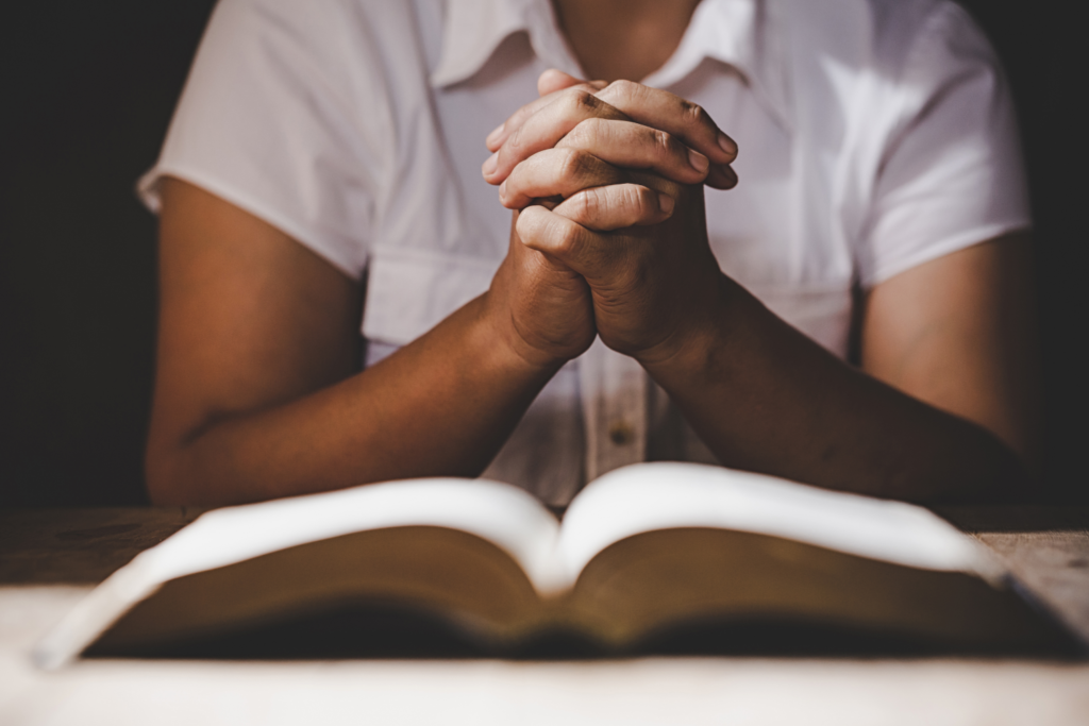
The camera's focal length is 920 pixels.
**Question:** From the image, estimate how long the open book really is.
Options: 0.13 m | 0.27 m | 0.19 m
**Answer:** 0.27 m

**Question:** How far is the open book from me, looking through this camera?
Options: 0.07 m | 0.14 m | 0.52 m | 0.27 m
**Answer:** 0.27 m

